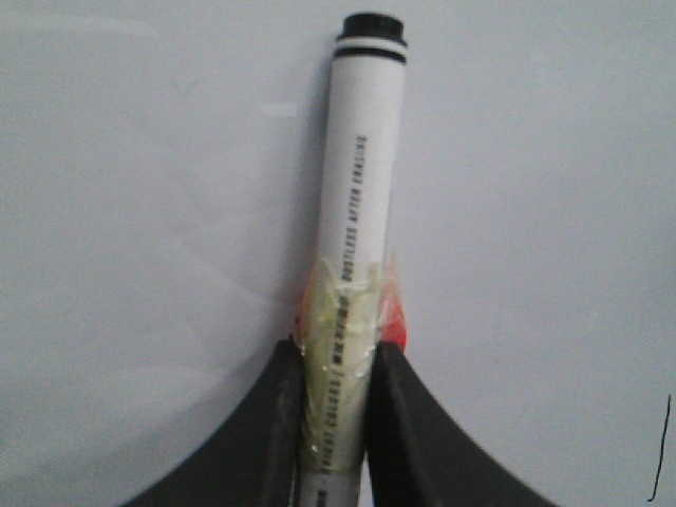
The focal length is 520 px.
pixel (423, 42) farther than the white marker pen near (365, 190) by: 0.02 meters
the white marker pen near (365, 190) ↔ pixel (537, 168) distance: 0.07 meters
farthest of pixel (48, 393) and pixel (537, 168): Pixel (537, 168)
measured distance pixel (152, 260) to pixel (423, 42): 0.08 meters
measured depth of pixel (182, 104): 0.11 meters
depth at pixel (152, 260): 0.11 meters
pixel (39, 320) depth from viewpoint: 0.11 meters
